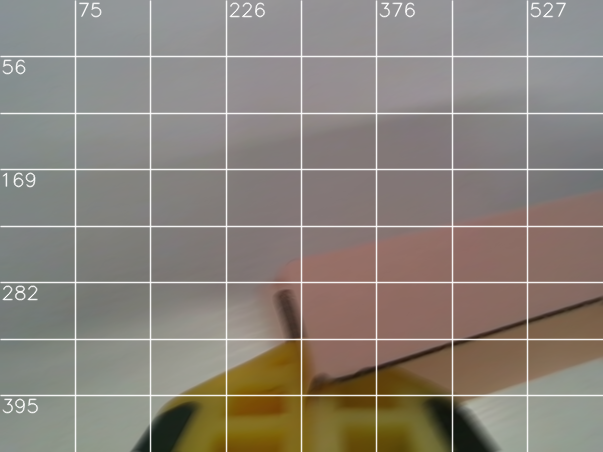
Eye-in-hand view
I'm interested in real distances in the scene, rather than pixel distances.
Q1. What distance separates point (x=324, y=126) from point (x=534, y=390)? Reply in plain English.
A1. Roughly 0.192 m in a straight line.

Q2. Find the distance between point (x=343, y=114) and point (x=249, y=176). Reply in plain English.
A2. roughly 0.065 m

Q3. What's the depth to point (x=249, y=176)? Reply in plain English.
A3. Point (x=249, y=176) sits about 0.196 m away.

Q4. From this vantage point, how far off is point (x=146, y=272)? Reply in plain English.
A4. Close to 0.181 m.

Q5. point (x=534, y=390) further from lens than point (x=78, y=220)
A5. yes

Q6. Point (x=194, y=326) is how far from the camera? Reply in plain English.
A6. Point (x=194, y=326) sits about 0.182 m away.

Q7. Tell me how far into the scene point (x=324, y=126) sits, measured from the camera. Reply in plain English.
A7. About 0.206 m from the camera.

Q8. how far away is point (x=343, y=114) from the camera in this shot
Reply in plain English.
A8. 0.209 m.

